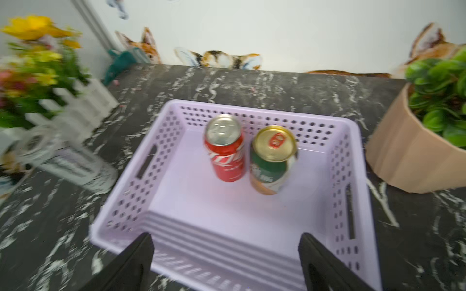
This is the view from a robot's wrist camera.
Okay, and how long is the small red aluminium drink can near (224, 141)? 11.6 cm
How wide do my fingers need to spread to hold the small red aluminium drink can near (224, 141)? 5.3 cm
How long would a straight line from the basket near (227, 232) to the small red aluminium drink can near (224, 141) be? 14.9 cm
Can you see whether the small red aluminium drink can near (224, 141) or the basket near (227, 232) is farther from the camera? the basket
